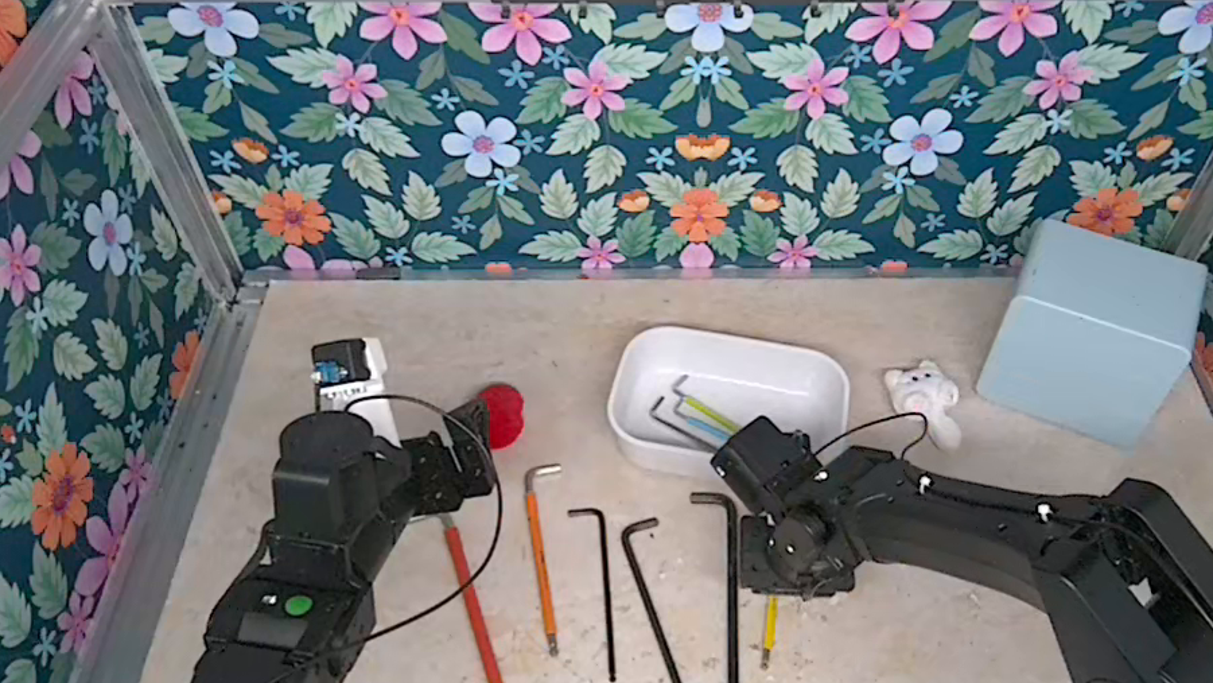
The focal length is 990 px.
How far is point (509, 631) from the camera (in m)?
0.938
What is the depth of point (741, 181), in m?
1.162
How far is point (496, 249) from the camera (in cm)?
123.8
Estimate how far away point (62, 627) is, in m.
0.950
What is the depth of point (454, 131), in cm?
110.2
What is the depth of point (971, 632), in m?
0.933
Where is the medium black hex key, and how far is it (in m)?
(652, 606), 0.951 m
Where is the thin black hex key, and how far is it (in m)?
(571, 511), 1.016 m
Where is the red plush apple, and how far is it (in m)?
(501, 402), 1.092 m
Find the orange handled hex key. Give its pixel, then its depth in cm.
(545, 468), 104.6 cm
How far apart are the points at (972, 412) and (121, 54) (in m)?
0.968
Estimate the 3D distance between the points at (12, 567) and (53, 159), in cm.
37.7
